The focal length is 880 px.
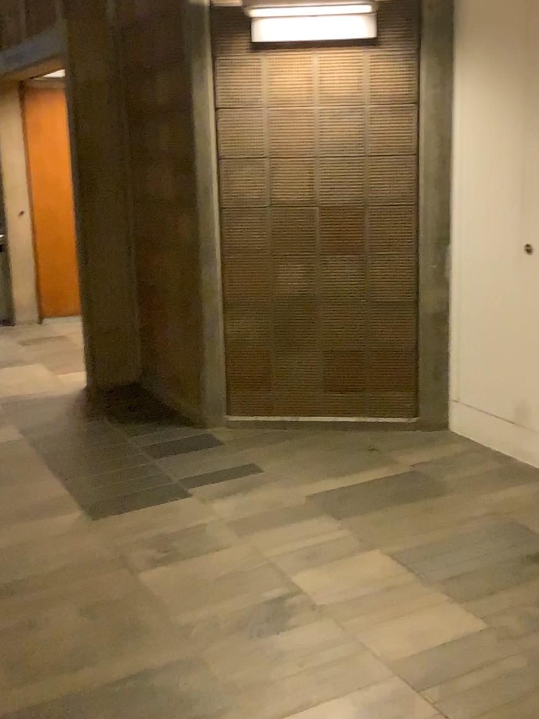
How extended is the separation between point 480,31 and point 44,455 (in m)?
2.95

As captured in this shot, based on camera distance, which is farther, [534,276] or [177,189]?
[177,189]

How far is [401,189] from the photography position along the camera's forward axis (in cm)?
444

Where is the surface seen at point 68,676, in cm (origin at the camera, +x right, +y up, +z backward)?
(-58, -91, -264)

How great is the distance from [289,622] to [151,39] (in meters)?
3.18

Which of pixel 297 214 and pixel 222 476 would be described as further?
pixel 297 214

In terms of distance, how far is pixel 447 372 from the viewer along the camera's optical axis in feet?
15.0

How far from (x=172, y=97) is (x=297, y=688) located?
305cm

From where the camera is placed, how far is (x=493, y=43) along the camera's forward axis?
3947 millimetres

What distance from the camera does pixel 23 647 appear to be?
279 centimetres

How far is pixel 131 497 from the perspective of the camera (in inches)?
155

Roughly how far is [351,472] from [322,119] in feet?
5.78

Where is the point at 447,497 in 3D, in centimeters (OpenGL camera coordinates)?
(77, -59, -381)

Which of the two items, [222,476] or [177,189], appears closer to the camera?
[222,476]

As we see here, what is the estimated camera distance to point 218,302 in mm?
4652

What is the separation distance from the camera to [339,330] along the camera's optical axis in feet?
15.3

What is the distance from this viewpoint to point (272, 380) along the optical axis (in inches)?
188

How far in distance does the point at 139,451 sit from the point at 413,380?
1.47 meters

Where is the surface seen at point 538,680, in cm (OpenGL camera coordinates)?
(76, -90, -251)

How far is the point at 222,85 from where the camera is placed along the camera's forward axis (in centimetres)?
441

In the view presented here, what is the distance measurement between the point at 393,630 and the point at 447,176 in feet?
7.86
